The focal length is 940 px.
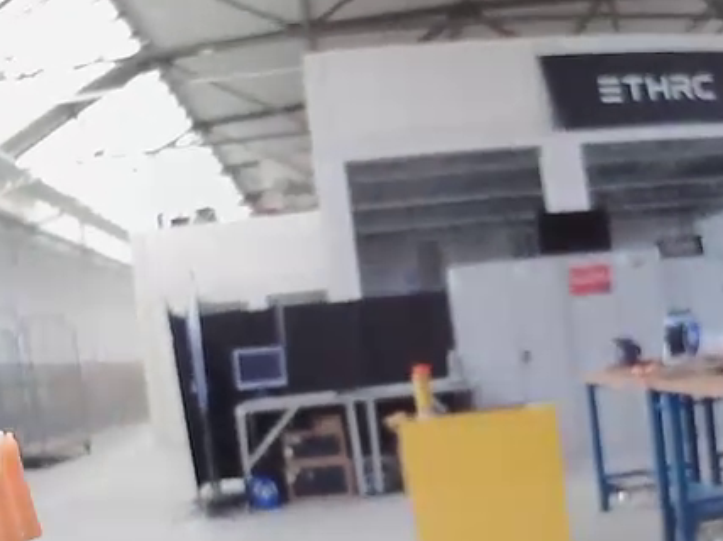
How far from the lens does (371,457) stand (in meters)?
7.269

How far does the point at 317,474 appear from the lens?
7.355 m

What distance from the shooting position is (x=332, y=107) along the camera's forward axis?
283.78 inches

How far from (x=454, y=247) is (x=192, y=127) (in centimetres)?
317.8

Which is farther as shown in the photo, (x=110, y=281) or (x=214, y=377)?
(x=110, y=281)

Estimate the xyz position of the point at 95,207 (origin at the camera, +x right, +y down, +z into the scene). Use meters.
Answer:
(-2.503, -0.611, 8.469)

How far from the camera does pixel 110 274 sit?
878.4 centimetres

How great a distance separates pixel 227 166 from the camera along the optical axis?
9176 mm

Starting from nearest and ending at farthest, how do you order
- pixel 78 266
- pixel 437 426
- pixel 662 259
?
1. pixel 437 426
2. pixel 662 259
3. pixel 78 266

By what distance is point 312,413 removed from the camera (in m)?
7.371

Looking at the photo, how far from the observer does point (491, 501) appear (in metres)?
4.443

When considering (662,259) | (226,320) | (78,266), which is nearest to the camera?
(662,259)

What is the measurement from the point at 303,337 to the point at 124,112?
301.9 centimetres

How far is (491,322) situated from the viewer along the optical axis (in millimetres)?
7025

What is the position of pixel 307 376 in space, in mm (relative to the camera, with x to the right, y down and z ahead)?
(-429, 834, 7372)

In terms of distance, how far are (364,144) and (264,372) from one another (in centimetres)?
198.3

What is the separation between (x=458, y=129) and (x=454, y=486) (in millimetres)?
3276

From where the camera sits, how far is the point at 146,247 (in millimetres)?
8245

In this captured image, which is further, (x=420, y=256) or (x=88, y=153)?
(x=88, y=153)

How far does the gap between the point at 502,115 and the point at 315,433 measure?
2875mm

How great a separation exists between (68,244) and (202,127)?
1.790 metres

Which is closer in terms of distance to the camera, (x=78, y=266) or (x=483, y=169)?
(x=483, y=169)

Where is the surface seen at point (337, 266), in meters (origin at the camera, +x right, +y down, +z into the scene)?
(-0.185, -0.033, 7.322)
